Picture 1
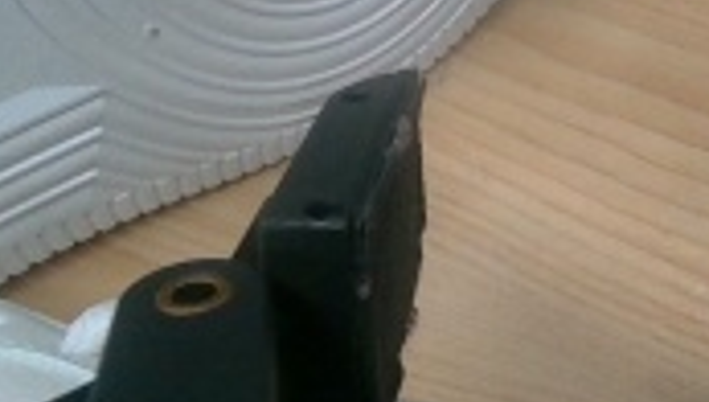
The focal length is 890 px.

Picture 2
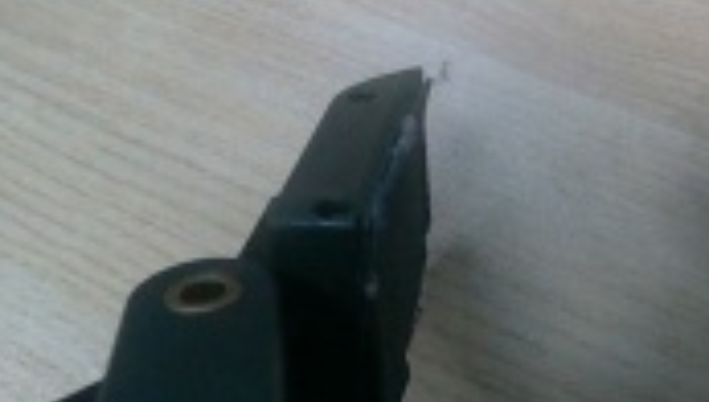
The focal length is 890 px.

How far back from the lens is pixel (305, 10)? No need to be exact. From the viewpoint of this photo, pixel (305, 10) is 138 millimetres away.
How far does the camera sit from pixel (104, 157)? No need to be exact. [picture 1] The photo places pixel (104, 157) at a depth of 195 millimetres.
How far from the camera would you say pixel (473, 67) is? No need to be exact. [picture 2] Judging by eye, pixel (473, 67) is 127 millimetres from the camera.
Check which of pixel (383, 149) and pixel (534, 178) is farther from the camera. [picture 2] Depth comparison of pixel (383, 149) and pixel (534, 178): the farther is pixel (534, 178).
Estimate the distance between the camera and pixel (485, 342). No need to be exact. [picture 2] The distance between the lens and pixel (485, 342) is 111 millimetres.
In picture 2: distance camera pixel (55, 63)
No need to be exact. The distance between the lens and pixel (55, 63) is 144 millimetres.
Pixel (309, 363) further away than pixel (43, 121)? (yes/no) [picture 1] no
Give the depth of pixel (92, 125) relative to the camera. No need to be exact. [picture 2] The estimated depth of pixel (92, 125) from the camera is 138 millimetres.
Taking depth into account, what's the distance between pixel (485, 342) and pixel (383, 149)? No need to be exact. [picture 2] A string stretched from pixel (485, 342) to pixel (383, 149) would measure 38 millimetres.
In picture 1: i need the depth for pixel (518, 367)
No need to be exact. Pixel (518, 367) has a depth from the camera of 194 millimetres.
